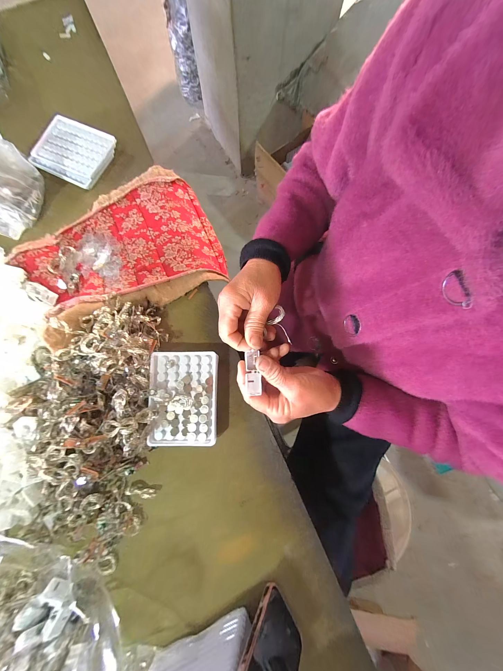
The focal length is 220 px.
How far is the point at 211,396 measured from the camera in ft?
1.020

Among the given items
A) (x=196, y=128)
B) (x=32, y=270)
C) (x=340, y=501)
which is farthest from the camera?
(x=196, y=128)

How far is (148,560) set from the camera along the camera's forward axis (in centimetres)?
30.0

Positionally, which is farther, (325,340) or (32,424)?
(325,340)

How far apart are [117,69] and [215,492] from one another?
2502mm

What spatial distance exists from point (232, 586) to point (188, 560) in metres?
0.068

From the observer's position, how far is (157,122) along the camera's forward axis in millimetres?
1234

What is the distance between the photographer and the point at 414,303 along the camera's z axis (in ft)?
0.690

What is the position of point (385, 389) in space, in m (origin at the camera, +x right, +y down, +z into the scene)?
(0.184, 0.074, 0.297)

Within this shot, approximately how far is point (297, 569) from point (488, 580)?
126.7 centimetres

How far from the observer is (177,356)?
324 millimetres

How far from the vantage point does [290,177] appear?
312 mm

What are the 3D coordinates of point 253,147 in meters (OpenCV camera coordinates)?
(0.008, -0.917, 1.054)

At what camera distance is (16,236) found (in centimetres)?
37.8

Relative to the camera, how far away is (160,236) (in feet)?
1.233

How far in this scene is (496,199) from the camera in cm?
13.1

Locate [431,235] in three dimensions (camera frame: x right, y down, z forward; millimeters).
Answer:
(157, -87, 188)

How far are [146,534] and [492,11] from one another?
55.7 centimetres

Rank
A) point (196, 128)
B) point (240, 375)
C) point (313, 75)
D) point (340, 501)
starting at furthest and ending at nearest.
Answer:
1. point (196, 128)
2. point (313, 75)
3. point (340, 501)
4. point (240, 375)

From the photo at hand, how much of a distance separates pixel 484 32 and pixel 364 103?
10.6 centimetres

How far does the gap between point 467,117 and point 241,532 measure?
0.463m

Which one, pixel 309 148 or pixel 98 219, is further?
pixel 98 219

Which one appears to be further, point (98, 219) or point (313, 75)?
point (313, 75)
